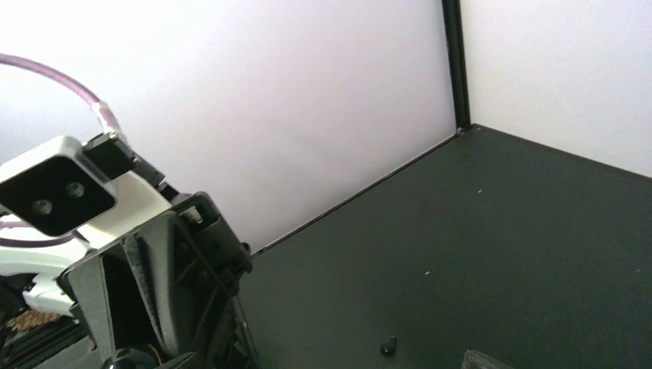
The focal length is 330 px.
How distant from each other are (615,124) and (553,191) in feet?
0.490

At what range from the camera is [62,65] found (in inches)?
20.55

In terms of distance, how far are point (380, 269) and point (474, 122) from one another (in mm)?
524

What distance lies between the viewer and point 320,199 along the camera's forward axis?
2.695ft

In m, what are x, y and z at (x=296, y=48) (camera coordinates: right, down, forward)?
(-0.051, -0.273, 0.659)

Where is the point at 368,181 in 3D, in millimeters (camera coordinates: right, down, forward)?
(120, -10, 863)

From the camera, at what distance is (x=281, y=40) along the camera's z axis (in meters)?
0.642

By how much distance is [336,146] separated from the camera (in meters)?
0.783

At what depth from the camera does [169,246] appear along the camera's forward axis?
0.575 feet

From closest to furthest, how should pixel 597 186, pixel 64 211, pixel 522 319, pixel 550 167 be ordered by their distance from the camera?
pixel 64 211
pixel 522 319
pixel 597 186
pixel 550 167

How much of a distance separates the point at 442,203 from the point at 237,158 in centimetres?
43.2

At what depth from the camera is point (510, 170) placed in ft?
2.256

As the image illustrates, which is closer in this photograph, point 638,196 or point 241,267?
point 241,267

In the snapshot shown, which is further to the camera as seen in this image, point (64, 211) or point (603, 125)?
point (603, 125)

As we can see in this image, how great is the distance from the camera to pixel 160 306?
0.156 meters

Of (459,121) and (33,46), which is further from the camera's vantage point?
(459,121)

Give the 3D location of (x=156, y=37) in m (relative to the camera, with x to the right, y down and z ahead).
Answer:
(-0.280, -0.250, 0.557)

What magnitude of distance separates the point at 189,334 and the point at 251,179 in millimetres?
580

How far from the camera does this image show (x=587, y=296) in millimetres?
445

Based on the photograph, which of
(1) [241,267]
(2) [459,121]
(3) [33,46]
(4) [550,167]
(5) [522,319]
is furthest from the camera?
(2) [459,121]

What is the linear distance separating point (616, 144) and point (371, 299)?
519 mm

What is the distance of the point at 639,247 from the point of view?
0.475 metres

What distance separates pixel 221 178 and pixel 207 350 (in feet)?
1.853
